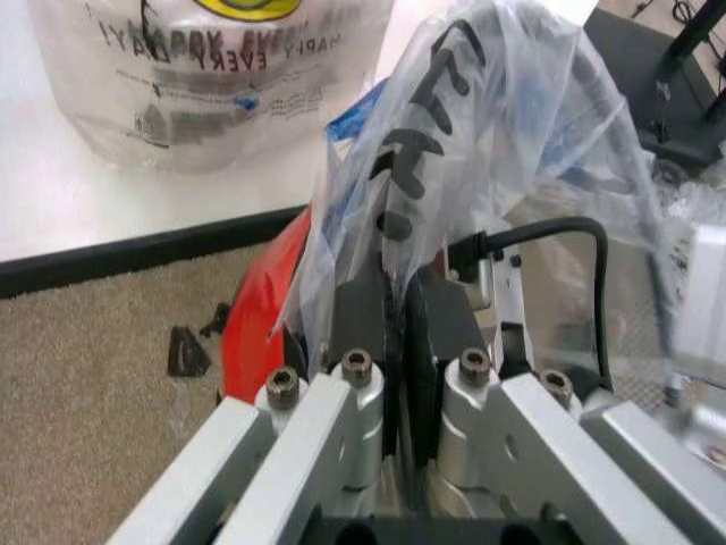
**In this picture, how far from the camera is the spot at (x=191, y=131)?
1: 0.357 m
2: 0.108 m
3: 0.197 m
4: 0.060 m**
1

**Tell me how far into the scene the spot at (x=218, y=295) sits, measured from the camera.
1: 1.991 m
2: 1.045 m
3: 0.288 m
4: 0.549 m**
4

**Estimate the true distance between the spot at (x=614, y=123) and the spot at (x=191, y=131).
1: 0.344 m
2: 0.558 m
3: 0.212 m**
1

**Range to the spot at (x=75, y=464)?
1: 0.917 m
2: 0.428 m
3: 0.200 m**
2

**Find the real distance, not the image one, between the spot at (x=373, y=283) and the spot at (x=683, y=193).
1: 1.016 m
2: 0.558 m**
1

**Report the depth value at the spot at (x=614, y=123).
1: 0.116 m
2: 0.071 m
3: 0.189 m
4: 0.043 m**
3

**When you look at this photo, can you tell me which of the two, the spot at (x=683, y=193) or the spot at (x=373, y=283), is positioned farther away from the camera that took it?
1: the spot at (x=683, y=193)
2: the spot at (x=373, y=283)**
1

